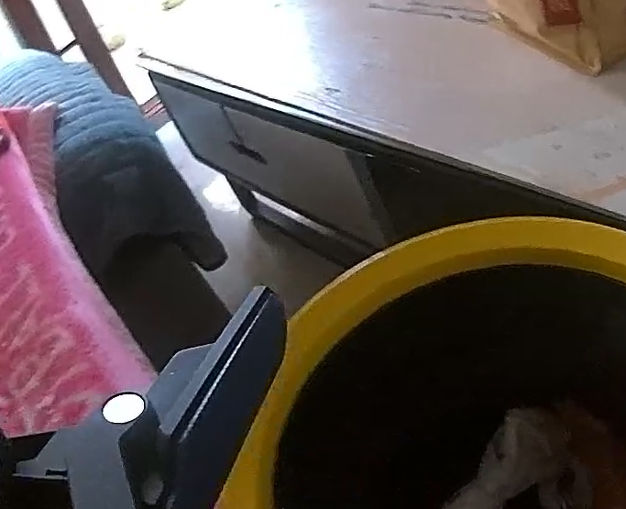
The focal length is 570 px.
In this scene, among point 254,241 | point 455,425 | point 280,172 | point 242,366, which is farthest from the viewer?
point 254,241

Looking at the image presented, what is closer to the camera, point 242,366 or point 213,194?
point 242,366

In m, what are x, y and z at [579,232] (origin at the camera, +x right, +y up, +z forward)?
(0.145, 0.009, 0.286)

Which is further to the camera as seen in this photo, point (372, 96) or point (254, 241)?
point (254, 241)

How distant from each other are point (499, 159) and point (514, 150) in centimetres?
1.6

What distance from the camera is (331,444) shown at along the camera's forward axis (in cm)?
33.5

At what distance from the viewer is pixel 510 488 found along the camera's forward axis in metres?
0.400

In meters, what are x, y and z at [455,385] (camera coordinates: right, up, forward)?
(0.097, -0.095, 0.388)

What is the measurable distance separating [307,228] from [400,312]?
745mm

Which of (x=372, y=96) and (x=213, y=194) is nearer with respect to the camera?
(x=372, y=96)

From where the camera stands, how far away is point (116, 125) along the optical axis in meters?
0.801

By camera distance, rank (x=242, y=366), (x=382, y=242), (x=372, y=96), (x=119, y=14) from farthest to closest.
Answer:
(x=119, y=14)
(x=382, y=242)
(x=372, y=96)
(x=242, y=366)

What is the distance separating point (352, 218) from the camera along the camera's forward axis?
0.815 metres

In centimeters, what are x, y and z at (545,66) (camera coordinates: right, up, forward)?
(24.0, 19.5, 52.9)

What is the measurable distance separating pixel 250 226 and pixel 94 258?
55.8 centimetres

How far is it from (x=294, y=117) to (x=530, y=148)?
0.991ft

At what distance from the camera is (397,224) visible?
26.33 inches

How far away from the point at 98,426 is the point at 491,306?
0.955 feet

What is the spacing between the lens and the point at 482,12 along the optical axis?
65.3 cm

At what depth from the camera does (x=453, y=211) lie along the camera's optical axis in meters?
0.548

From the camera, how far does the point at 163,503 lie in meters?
0.075

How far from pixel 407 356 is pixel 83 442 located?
29.6cm

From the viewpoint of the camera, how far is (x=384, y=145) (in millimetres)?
559
